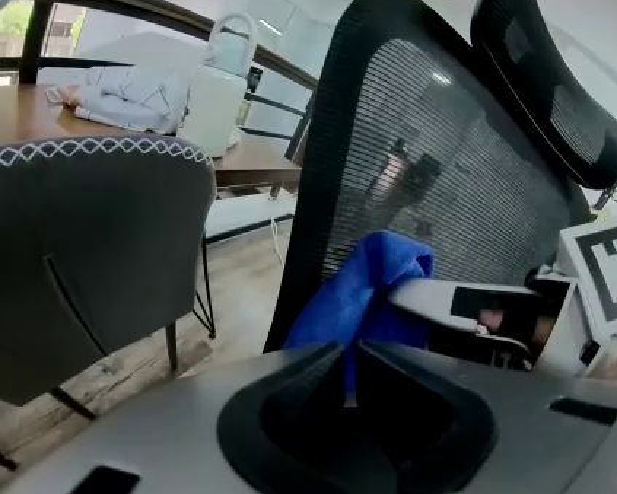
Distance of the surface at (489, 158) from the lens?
The surface at (489, 158) is at a depth of 7.0 in.
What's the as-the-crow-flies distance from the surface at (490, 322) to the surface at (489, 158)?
The Euclidean distance from the surface at (490, 322) to the surface at (489, 158) measures 7.3 in.
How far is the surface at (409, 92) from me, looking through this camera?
The distance between the camera and the surface at (409, 92) comes out to 5.9 in.
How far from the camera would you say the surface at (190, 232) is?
Looking through the camera, the surface at (190, 232) is about 9.2 in away.
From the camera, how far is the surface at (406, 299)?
Relative to the camera, the surface at (406, 299) sits at a depth of 5.7 in.
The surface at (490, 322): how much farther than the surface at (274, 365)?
From the camera, the surface at (490, 322) is more distant than the surface at (274, 365) by 0.9 in.
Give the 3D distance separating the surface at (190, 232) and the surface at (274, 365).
In the real scene, the surface at (190, 232) and the surface at (274, 365) are separated by 8.0 in, point to point.
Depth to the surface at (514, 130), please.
The distance between the lens and the surface at (514, 130) is 6.5 in.
